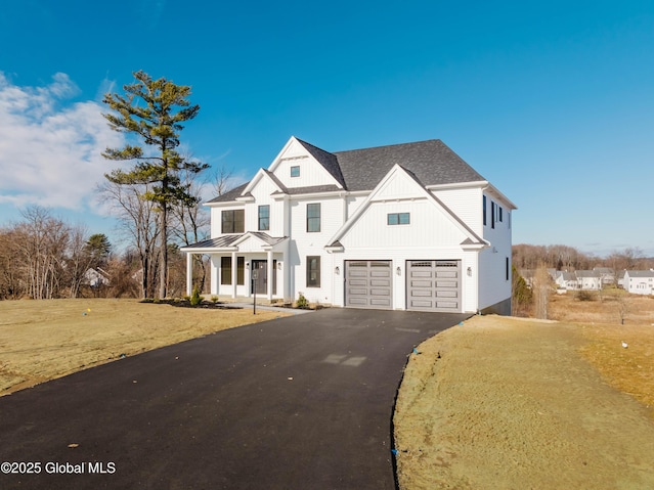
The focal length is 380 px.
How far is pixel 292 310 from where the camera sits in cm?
1775

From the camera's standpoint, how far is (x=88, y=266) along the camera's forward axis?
3497cm

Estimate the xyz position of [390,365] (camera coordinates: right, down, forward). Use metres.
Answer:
(1.36, 2.59, 8.08)

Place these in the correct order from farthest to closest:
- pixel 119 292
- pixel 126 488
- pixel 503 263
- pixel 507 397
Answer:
pixel 119 292 → pixel 503 263 → pixel 507 397 → pixel 126 488

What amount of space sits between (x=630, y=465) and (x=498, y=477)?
146 cm

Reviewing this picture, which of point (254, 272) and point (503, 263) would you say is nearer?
point (254, 272)

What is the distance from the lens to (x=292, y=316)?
15.8 m

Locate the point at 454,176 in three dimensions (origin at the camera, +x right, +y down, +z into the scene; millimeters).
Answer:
(6425, -3442, 18882)

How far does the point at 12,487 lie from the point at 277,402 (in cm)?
322

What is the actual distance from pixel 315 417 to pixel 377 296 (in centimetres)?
1321

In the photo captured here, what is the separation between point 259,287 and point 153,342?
1184cm

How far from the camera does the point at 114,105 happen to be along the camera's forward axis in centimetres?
2361

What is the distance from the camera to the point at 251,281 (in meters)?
22.8

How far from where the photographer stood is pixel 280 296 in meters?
21.4

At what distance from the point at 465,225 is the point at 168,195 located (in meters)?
18.1

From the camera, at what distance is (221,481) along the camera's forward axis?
3667 millimetres

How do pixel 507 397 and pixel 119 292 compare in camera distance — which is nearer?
pixel 507 397

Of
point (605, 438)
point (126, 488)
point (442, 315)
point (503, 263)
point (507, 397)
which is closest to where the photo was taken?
point (126, 488)

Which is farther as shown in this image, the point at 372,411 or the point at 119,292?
the point at 119,292

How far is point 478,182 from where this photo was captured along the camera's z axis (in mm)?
17709

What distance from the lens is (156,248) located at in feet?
127

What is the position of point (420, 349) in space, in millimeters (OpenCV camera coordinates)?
(2382, 2669, 9614)

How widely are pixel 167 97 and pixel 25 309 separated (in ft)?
47.8
